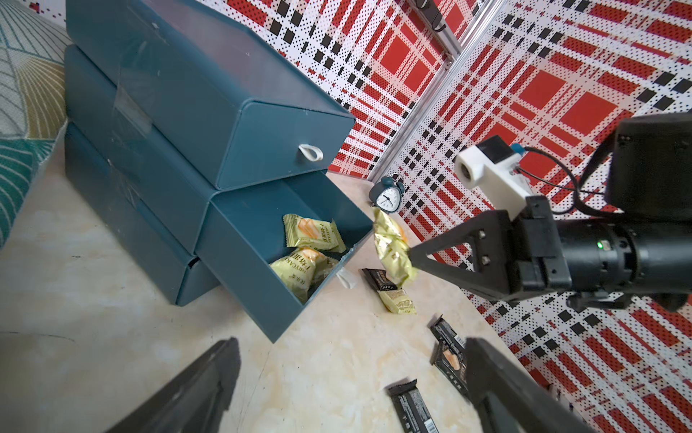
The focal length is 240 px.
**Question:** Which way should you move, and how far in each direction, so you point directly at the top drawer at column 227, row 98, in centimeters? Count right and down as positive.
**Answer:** [-7.9, -8.0]

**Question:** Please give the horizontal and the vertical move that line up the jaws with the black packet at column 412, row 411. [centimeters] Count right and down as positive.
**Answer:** [+8.0, +26.3]

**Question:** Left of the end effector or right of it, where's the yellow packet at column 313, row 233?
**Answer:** left

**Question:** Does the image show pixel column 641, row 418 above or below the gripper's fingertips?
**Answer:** Below

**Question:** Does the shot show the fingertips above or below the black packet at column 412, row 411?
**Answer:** Above

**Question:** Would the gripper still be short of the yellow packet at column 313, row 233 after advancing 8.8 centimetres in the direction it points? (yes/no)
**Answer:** Yes

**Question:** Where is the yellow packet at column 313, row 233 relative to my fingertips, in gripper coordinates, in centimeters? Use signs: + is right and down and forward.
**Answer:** [-4.7, +7.7, +21.0]

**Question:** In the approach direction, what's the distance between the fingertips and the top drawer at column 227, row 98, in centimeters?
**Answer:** 10.9

